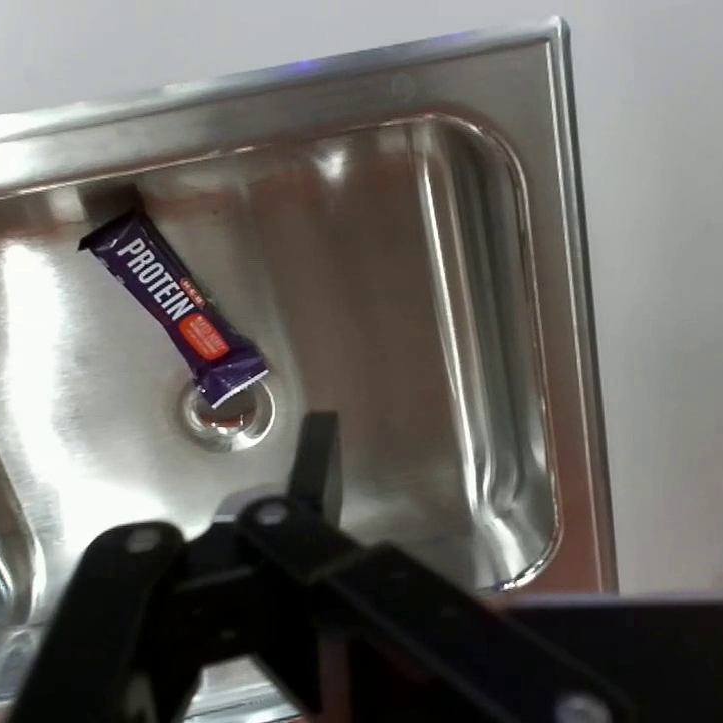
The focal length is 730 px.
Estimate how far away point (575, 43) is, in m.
0.37
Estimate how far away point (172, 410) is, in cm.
52.5
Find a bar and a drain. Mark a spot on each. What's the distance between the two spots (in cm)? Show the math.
Bar: at (175, 305), depth: about 48.3 cm
Drain: at (228, 433), depth: about 53.6 cm
Offset across the image: about 9.3 cm
Depth offset = 53.6 - 48.3 = 5.3 cm
Total distance = sqrt(offset across the image^2 + depth offset^2) = sqrt(9.3^2 + 5.3^2) = 10.7 cm
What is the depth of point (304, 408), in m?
0.54
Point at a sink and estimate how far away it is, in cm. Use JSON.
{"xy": [564, 302], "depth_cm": 41.0}
